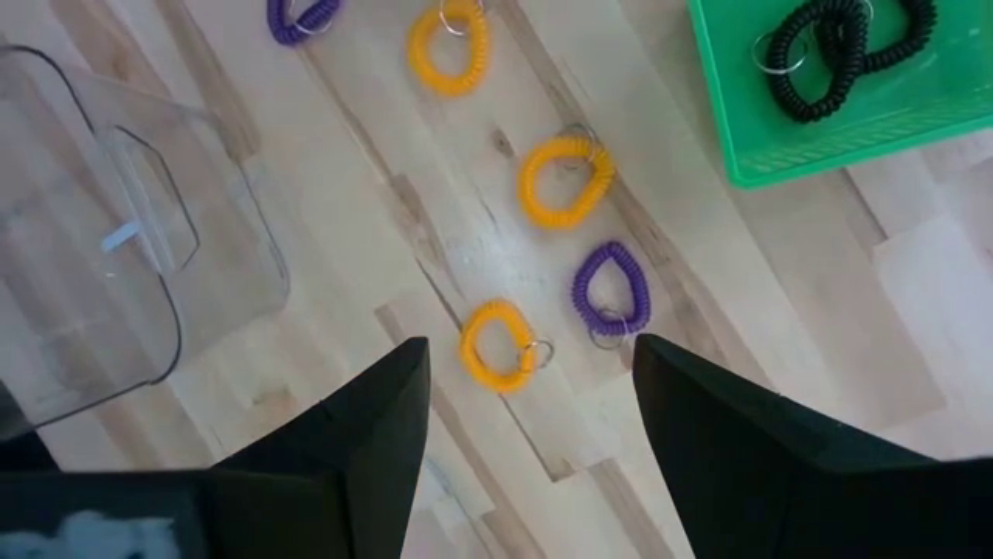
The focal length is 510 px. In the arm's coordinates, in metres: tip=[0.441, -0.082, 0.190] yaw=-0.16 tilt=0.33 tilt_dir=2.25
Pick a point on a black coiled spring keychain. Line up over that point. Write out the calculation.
Black coiled spring keychain: pixel (840, 24)
Spot straight below the gripper: (595, 264)
Gap right in the image ≈ 0.113 m
Gap up in the image ≈ 0.121 m
Image right, in the arm's axes = (cos(yaw), sin(yaw)) = (cos(-0.16), sin(-0.16)) = (0.987, -0.159)
Image up, in the arm's axes = (-sin(yaw), cos(yaw)) = (0.159, 0.987)
Move = gap right × image right + gap up × image up = 0.113 × (0.987, -0.159) + 0.121 × (0.159, 0.987) = (0.131, 0.101) m
Goal = tip + move = (0.441, -0.082) + (0.131, 0.101) = (0.572, 0.019) m
Length of the move = √(0.131² + 0.101²) = 0.165 m
Lined up before the move (within 0.02 m)? 0.165 ≥ 0.02, so no
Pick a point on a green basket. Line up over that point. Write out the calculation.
Green basket: pixel (919, 103)
Spot straight below the gripper: (595, 264)
Gap right in the image ≈ 0.156 m
Gap up in the image ≈ 0.085 m
Image right, in the arm's axes = (cos(yaw), sin(yaw)) = (cos(-0.16), sin(-0.16)) = (0.987, -0.159)
Image up, in the arm's axes = (-sin(yaw), cos(yaw)) = (0.159, 0.987)
Move = gap right × image right + gap up × image up = 0.156 × (0.987, -0.159) + 0.085 × (0.159, 0.987) = (0.167, 0.059) m
Goal = tip + move = (0.441, -0.082) + (0.167, 0.059) = (0.608, -0.023) m
Length of the move = √(0.167² + 0.059²) = 0.177 m
Lined up before the move (within 0.02 m)? 0.177 ≥ 0.02, so no
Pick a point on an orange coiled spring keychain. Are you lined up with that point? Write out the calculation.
Orange coiled spring keychain: pixel (425, 25)
Spot straight below the gripper: (595, 264)
Gap right in the image ≈ -0.100 m
Gap up in the image ≈ 0.137 m
Image right, in the arm's axes = (cos(yaw), sin(yaw)) = (cos(-0.16), sin(-0.16)) = (0.987, -0.159)
Image up, in the arm's axes = (-sin(yaw), cos(yaw)) = (0.159, 0.987)
Move = gap right × image right + gap up × image up = -0.100 × (0.987, -0.159) + 0.137 × (0.159, 0.987) = (-0.077, 0.151) m
Goal = tip + move = (0.441, -0.082) + (-0.077, 0.151) = (0.364, 0.069) m
Length of the move = √((-0.077)² + 0.151²) = 0.169 m
Lined up (within 0.02 m)? 0.169 ≥ 0.02, so no
